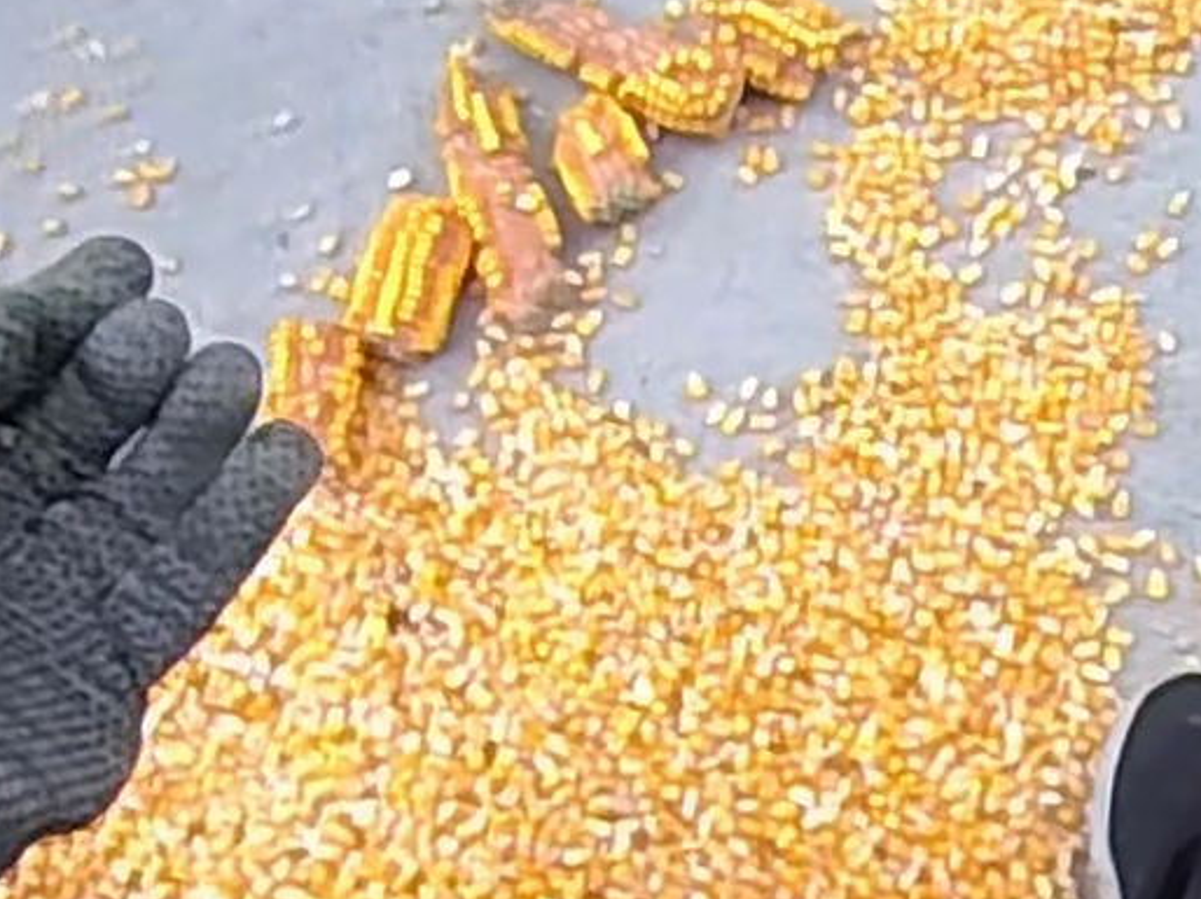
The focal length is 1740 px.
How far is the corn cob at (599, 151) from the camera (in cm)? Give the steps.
Opposite edges: (579, 98), (633, 215)
Real size ≈ 6.3 cm
Size in pixels = √((633 − 579)² + (215 − 98)²) = 129 px
Distance = focal length × real size ÷ size in pixels = 1740 × 6.3 ÷ 129 = 85.0 cm
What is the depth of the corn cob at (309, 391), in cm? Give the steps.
Opposite edges: (330, 321), (330, 463)
Real size ≈ 6.5 cm
Size in pixels = 463 − 321 = 142 px
Distance = focal length × real size ÷ size in pixels = 1740 × 6.5 ÷ 142 = 79.6 cm
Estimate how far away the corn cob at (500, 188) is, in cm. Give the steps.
Opposite edges: (450, 53), (542, 315)
Real size ≈ 13.4 cm
Size in pixels = √((542 − 450)² + (315 − 53)²) = 278 px
Distance = focal length × real size ÷ size in pixels = 1740 × 13.4 ÷ 278 = 83.9 cm
